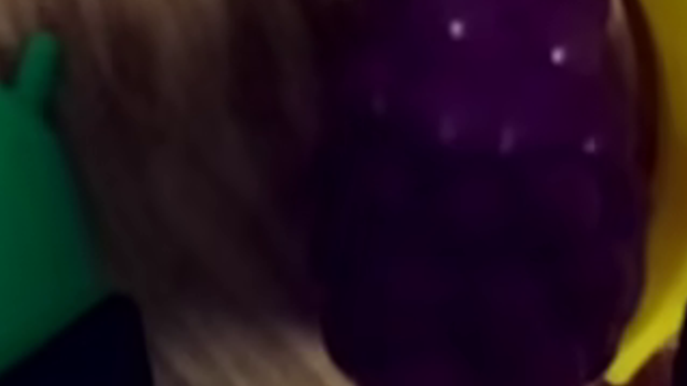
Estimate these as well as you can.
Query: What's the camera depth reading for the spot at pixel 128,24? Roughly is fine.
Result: Around 153 millimeters.
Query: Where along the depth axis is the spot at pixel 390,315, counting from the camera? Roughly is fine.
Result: About 133 millimeters.
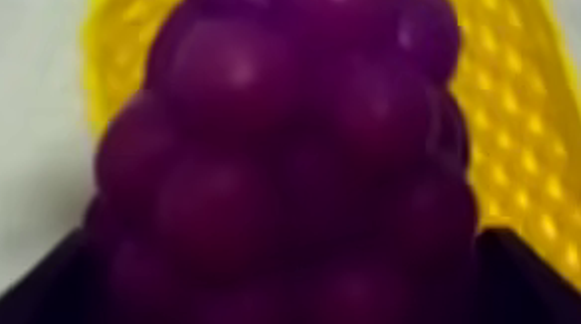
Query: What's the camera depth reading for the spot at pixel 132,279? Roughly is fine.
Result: Around 106 millimeters.
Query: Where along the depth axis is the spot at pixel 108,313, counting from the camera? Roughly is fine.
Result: About 111 millimeters.
